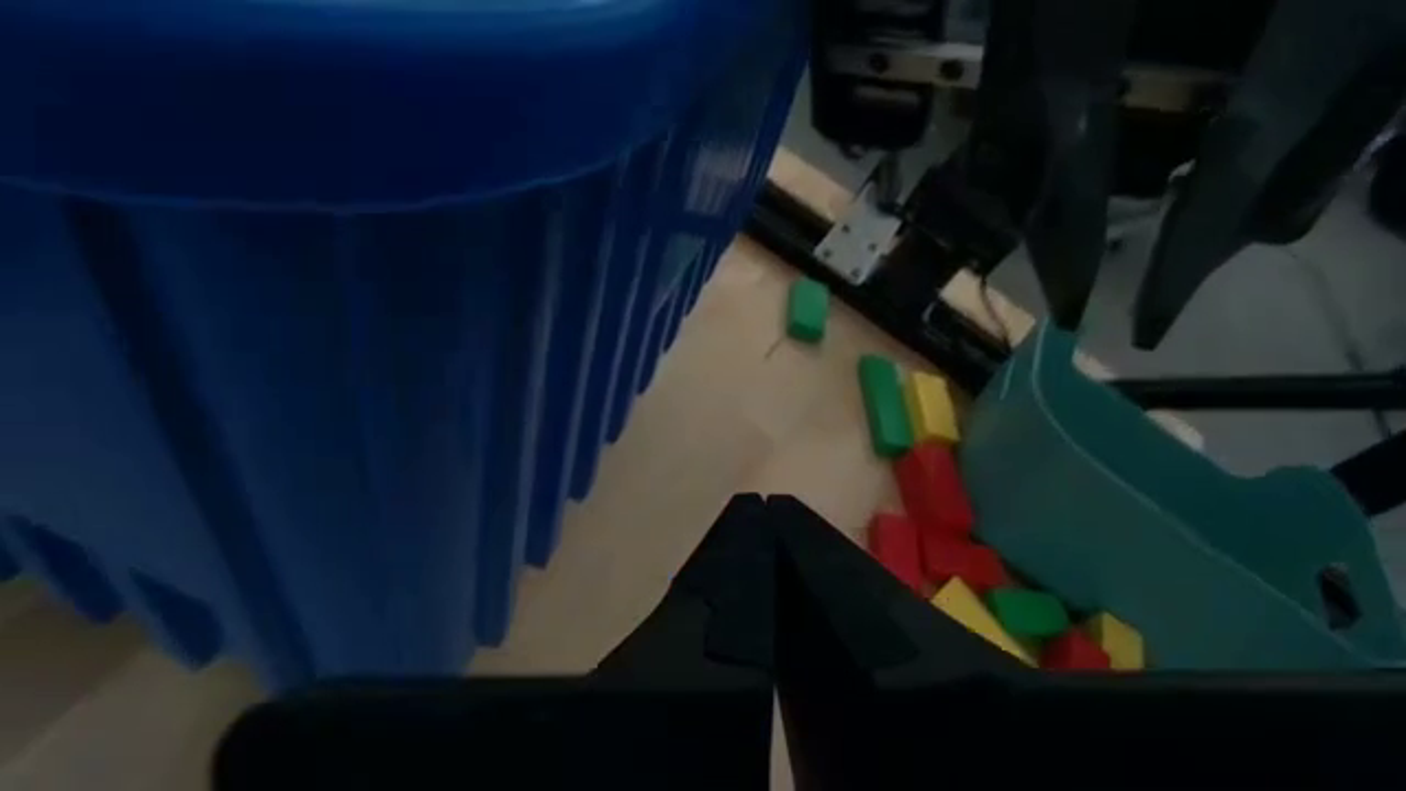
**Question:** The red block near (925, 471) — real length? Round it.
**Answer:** Around 6 centimetres, longest side.

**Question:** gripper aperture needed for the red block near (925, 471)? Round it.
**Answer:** Around 4 centimetres across.

